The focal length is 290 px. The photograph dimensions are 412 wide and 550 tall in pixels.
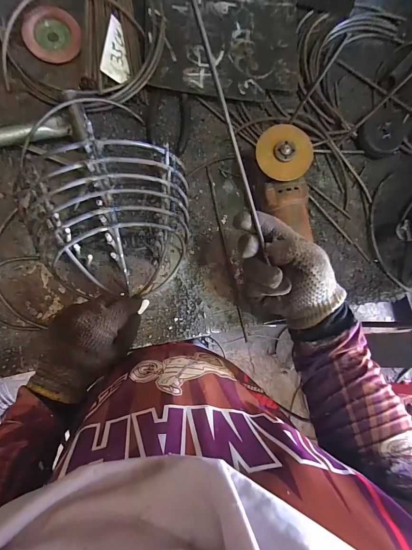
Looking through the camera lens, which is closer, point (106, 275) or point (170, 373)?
point (170, 373)

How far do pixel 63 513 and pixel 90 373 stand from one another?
0.197 meters

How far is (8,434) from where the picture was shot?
28.6 centimetres

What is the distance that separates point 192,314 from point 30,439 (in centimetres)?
26.2

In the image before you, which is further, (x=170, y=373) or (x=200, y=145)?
(x=200, y=145)

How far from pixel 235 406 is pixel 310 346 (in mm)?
126

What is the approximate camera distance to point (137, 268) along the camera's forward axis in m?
0.441

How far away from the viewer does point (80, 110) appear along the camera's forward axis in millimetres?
435

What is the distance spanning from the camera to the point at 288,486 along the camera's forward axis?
0.185 m

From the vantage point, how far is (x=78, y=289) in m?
0.412

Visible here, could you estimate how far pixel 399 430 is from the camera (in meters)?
0.311

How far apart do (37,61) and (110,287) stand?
13.95 inches

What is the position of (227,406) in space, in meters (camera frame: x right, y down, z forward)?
(0.021, 0.135, 0.278)

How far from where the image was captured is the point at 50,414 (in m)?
0.304

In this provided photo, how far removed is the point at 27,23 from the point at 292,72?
0.416m

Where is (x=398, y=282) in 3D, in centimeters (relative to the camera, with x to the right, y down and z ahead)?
(32.6, 1.9, 51.8)

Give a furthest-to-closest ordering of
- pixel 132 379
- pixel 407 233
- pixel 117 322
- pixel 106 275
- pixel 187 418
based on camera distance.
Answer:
pixel 407 233 > pixel 106 275 > pixel 117 322 > pixel 132 379 > pixel 187 418

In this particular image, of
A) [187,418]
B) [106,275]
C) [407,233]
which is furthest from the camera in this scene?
[407,233]

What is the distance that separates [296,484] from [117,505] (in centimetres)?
12.0

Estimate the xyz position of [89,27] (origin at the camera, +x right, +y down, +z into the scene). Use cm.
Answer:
(-17.6, -36.1, 46.5)

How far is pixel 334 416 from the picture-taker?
0.336 metres

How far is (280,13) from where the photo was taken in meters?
0.552

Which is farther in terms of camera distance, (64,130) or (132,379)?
(64,130)
